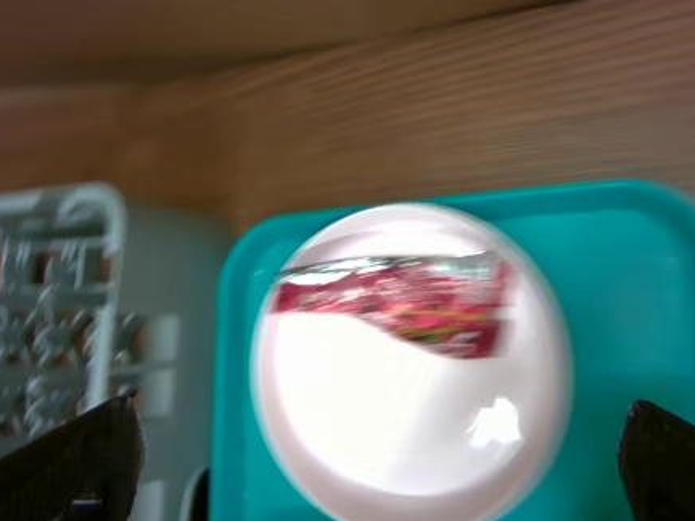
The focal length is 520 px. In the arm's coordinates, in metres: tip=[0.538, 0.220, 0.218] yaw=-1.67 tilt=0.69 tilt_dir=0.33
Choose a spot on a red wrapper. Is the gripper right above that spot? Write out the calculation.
Red wrapper: at (427, 296)
Going straight down, the gripper lands at: (505, 366)
Offset right in the picture ≈ -0.041 m
Offset up in the picture ≈ 0.039 m
Picture right, in the arm's axes = (cos(yaw), sin(yaw)) = (cos(-1.67), sin(-1.67)) = (-0.099, -0.995)
Picture up, in the arm's axes = (-sin(yaw), cos(yaw)) = (0.995, -0.099)
Move = offset right × picture right + offset up × picture up = -0.041 × (-0.099, -0.995) + 0.039 × (0.995, -0.099) = (0.043, 0.037) m
Goal = tip + move = (0.538, 0.220) + (0.043, 0.037) = (0.581, 0.257) m
Length of the move = √(0.043² + 0.037²) = 0.057 m
Lined up (within 0.02 m)? 0.057 ≥ 0.02, so no
